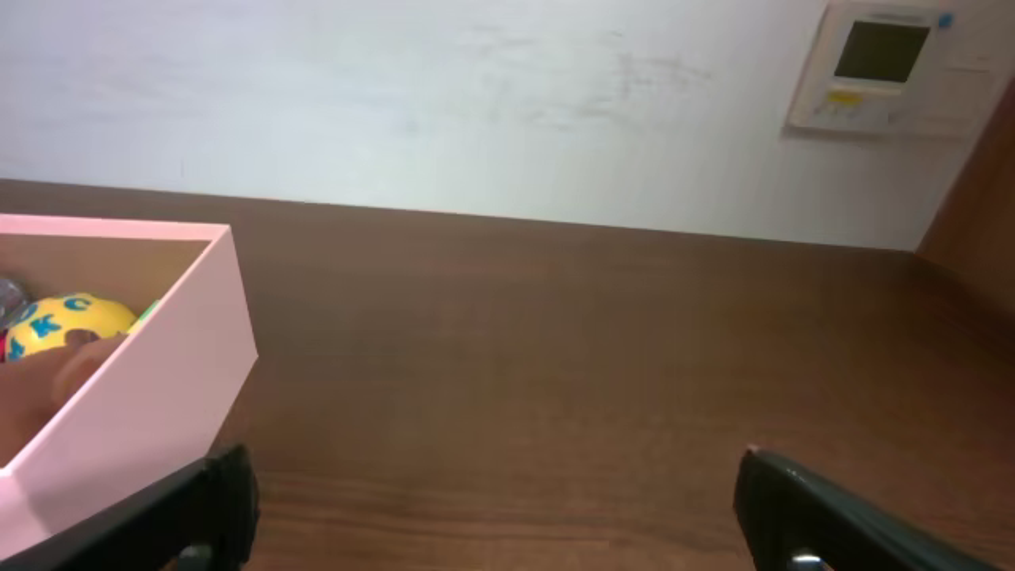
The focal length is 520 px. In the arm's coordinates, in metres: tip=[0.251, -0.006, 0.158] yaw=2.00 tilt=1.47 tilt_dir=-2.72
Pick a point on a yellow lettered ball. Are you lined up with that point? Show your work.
Yellow lettered ball: at (80, 311)
Spot straight below the gripper: below the picture
Gap right in the picture ≈ -0.233 m
Gap up in the picture ≈ 0.175 m
Picture right, in the arm's axes = (cos(yaw), sin(yaw)) = (cos(2.00), sin(2.00)) = (-0.416, 0.909)
Picture up, in the arm's axes = (-sin(yaw), cos(yaw)) = (-0.909, -0.416)
Move = gap right × picture right + gap up × picture up = -0.233 × (-0.416, 0.909) + 0.175 × (-0.909, -0.416) = (-0.062, -0.285) m
New position = tip + move = (0.251, -0.006) + (-0.062, -0.285) = (0.189, -0.291) m
Length of the move = √((-0.062)² + (-0.285)²) = 0.292 m
Lined up (within 0.02 m)? 0.292 ≥ 0.02, so no
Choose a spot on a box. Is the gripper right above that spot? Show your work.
Box: at (132, 429)
Spot straight below the gripper: below the picture
Gap right in the picture ≈ -0.153 m
Gap up in the picture ≈ 0.093 m
Picture right, in the arm's axes = (cos(yaw), sin(yaw)) = (cos(2.00), sin(2.00)) = (-0.416, 0.909)
Picture up, in the arm's axes = (-sin(yaw), cos(yaw)) = (-0.909, -0.416)
Move = gap right × picture right + gap up × picture up = -0.153 × (-0.416, 0.909) + 0.093 × (-0.909, -0.416) = (-0.021, -0.178) m
New position = tip + move = (0.251, -0.006) + (-0.021, -0.178) = (0.230, -0.184) m
Length of the move = √((-0.021)² + (-0.178)²) = 0.179 m
Lined up (within 0.02 m)? 0.179 ≥ 0.02, so no
